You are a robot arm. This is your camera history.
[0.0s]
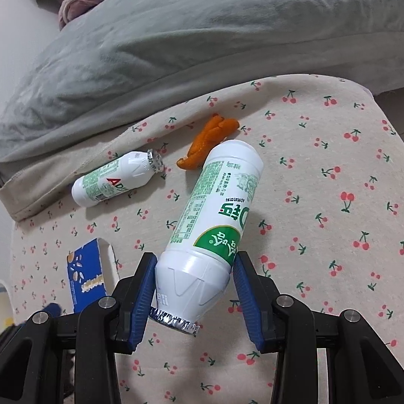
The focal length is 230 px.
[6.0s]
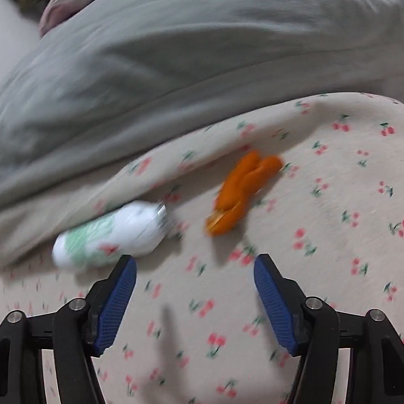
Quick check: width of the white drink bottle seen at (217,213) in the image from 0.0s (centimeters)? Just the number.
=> 3.3
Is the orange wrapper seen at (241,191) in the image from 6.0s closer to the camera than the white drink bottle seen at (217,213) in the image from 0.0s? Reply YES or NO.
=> NO
